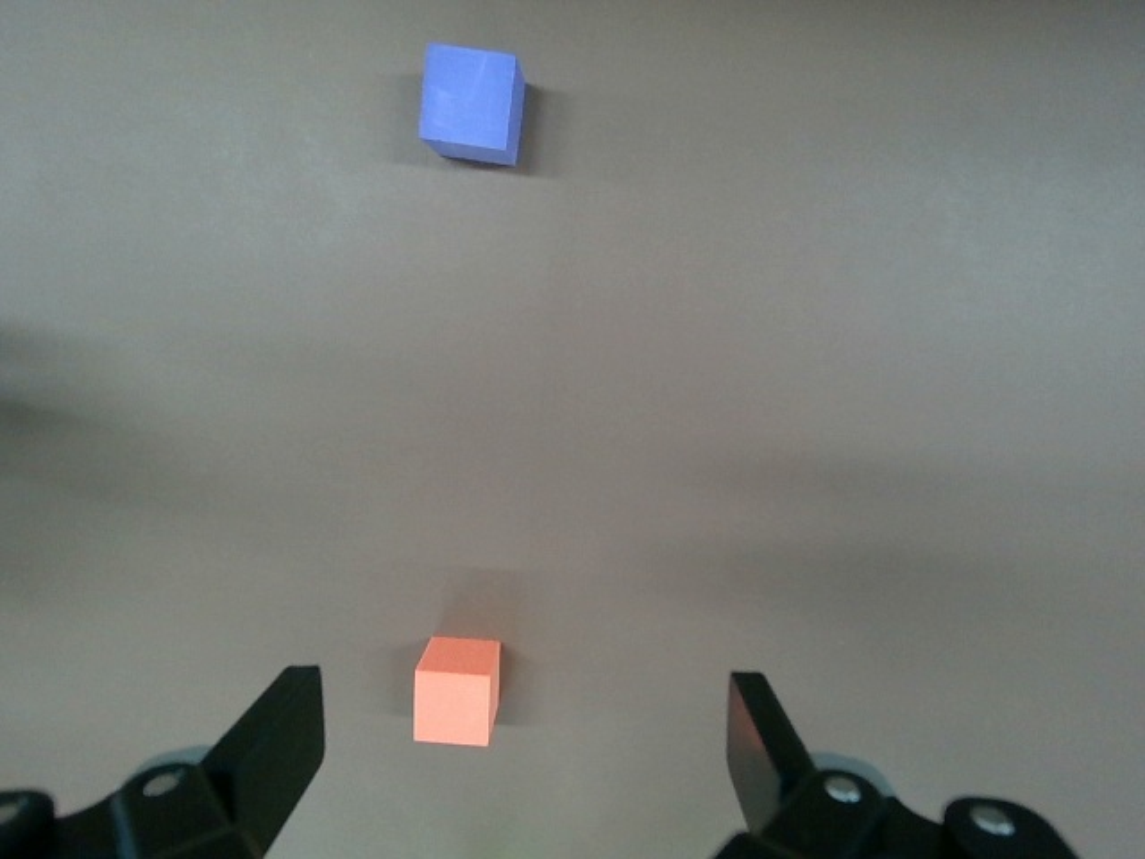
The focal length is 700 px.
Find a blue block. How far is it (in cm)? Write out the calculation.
Location: (471, 88)
Opposite edges: (423, 99), (520, 110)
Size in the image = √((520 − 423)² + (110 − 99)²) = 98 px
Physical size ≈ 6.5 cm
Distance from the camera = focal length × physical size / size in the image = 700 × 6.5 / 98 = 46.4 cm
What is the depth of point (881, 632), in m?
0.588
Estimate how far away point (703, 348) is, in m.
0.543
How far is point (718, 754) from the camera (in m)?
0.615
